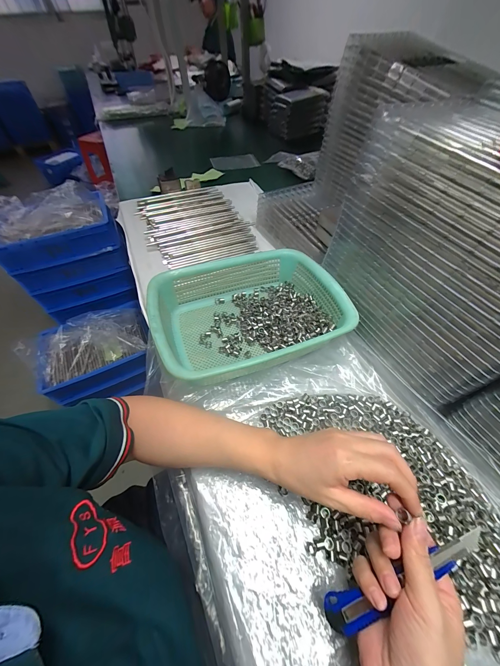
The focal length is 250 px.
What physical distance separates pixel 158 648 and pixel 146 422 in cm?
18.0

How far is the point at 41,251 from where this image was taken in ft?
2.909

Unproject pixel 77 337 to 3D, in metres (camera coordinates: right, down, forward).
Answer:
(-0.664, 0.019, 0.947)

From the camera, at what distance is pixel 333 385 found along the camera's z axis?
1.230 feet

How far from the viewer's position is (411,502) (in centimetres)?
20.1

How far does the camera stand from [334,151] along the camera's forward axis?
547 millimetres

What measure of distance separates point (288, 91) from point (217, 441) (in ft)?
4.447

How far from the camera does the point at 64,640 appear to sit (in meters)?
0.154

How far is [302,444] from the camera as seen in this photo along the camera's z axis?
249mm

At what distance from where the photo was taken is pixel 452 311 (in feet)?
0.890

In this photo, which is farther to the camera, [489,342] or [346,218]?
[346,218]

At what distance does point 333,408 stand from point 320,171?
0.564 metres

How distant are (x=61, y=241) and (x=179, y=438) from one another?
0.971 meters

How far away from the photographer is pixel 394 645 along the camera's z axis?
0.173 m

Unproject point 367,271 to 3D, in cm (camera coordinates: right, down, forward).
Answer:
(16.9, -8.9, 35.4)

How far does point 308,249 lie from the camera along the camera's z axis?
506 millimetres

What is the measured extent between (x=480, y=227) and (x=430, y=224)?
4.4cm

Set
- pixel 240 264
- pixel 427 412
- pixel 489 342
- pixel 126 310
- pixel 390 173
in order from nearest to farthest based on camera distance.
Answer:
pixel 489 342, pixel 390 173, pixel 427 412, pixel 240 264, pixel 126 310

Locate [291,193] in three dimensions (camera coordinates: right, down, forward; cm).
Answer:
(10.4, -35.2, 62.0)

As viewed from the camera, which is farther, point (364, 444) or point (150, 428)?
point (150, 428)

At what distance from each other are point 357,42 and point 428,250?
1.525ft

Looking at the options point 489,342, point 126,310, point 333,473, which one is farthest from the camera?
point 126,310

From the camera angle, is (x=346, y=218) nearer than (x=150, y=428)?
No
